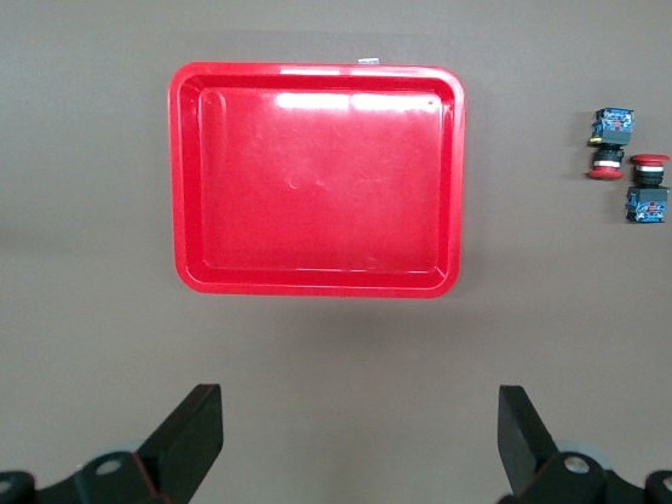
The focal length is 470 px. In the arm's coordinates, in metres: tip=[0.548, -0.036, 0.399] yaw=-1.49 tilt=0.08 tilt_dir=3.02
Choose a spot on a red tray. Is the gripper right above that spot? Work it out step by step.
Red tray: pixel (319, 173)
Spot straight below the gripper: (388, 213)
Error right in the image ≈ -0.083 m
Error up in the image ≈ 0.052 m
Image right, in the arm's axes = (cos(yaw), sin(yaw)) = (cos(-1.49), sin(-1.49)) = (0.081, -0.997)
Image up, in the arm's axes = (-sin(yaw), cos(yaw)) = (0.997, 0.081)
Move = error right * image right + error up * image up = -0.083 * (0.081, -0.997) + 0.052 * (0.997, 0.081) = (0.045, 0.087) m
Target = tip + move = (0.548, -0.036) + (0.045, 0.087) = (0.593, 0.051) m
Length of the move = sqrt(0.045^2 + 0.087^2) = 0.098 m
Lined up (within 0.02 m)? 0.098 >= 0.02, so no
